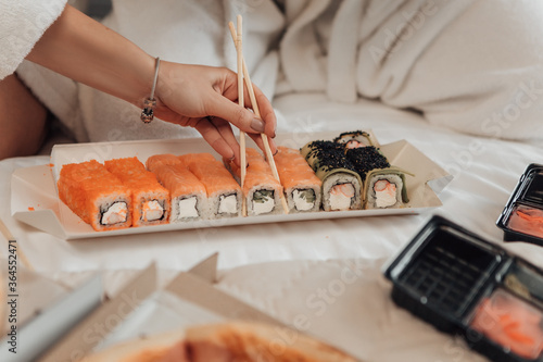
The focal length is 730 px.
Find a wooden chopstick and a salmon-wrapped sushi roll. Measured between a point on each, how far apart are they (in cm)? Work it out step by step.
Wooden chopstick: pixel (243, 104), depth ≈ 66.9 cm
Salmon-wrapped sushi roll: pixel (96, 196), depth ≈ 58.5 cm
Gap across the image ≈ 14.2 cm
Depth gap = 66.9 − 58.5 = 8.4 cm
Distance = √(gap across the image² + depth gap²) = √(14.2² + 8.4²) = 16.5 cm
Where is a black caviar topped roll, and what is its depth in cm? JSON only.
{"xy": [335, 175], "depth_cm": 64.5}
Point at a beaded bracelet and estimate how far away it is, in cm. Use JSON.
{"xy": [151, 99], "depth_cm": 65.6}
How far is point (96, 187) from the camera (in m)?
0.60
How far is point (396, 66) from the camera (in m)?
0.80
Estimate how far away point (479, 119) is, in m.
0.77
